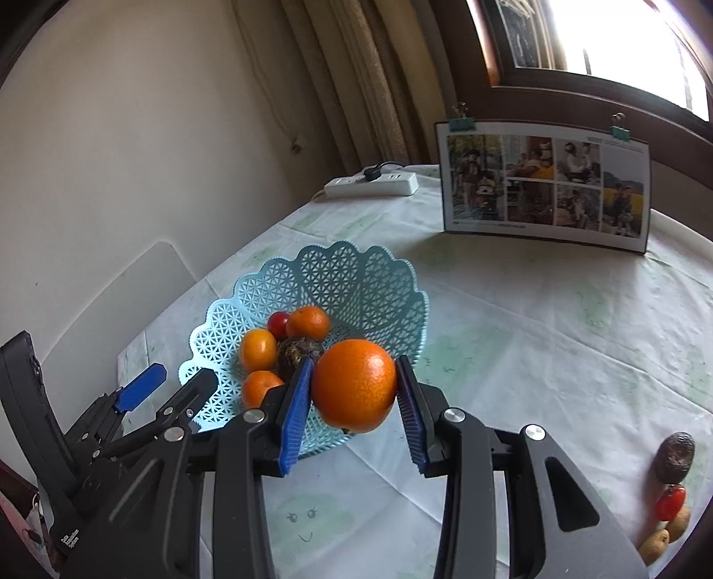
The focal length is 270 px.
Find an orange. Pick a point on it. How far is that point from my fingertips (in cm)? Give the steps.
Where the fingertips would meet: pixel (356, 369), depth ≈ 12.9 cm
Orange: pixel (354, 385), depth ≈ 9.8 cm
Forward = object depth - fingertip depth = 9.8 - 12.9 = -3.1 cm
Right of the fingertips ≈ -0.1 cm
Down from the fingertips ≈ -0.2 cm
Total distance = sqrt(forward^2 + right^2 + down^2) = sqrt((-3.1)^2 + (-0.1)^2 + (-0.2)^2) = 3.1 cm
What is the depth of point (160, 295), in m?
0.624
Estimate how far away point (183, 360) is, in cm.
29.3
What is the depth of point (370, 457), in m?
0.164
